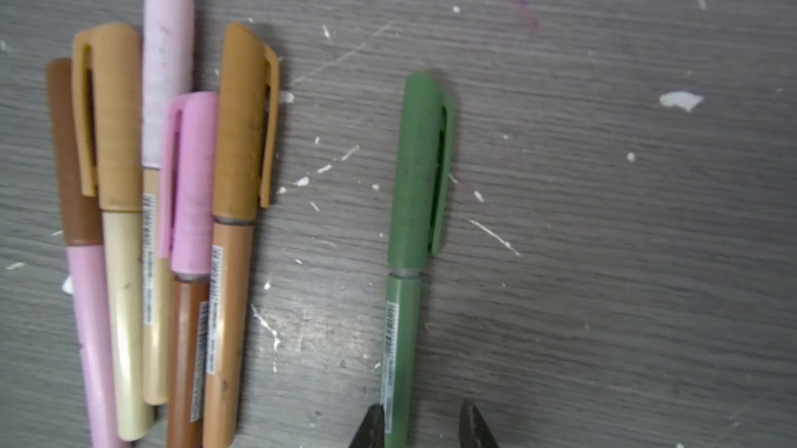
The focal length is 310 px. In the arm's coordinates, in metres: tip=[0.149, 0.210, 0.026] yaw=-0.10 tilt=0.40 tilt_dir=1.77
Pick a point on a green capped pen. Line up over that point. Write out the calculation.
Green capped pen: at (408, 250)
Where the gripper would land: (429, 383)
Gap right in the image ≈ -0.005 m
Gap up in the image ≈ 0.048 m
Image right, in the arm's axes = (cos(yaw), sin(yaw)) = (cos(-0.10), sin(-0.10)) = (0.995, -0.100)
Image up, in the arm's axes = (-sin(yaw), cos(yaw)) = (0.100, 0.995)
Move = gap right · image right + gap up · image up = -0.005 · (0.995, -0.100) + 0.048 · (0.100, 0.995) = (0.000, 0.048) m
New position = tip + move = (0.149, 0.210) + (0.000, 0.048) = (0.149, 0.258) m
Distance to move = √(0.000² + 0.048²) = 0.048 m
Lined up before moving (within 0.02 m)? 0.048 ≥ 0.02, so no
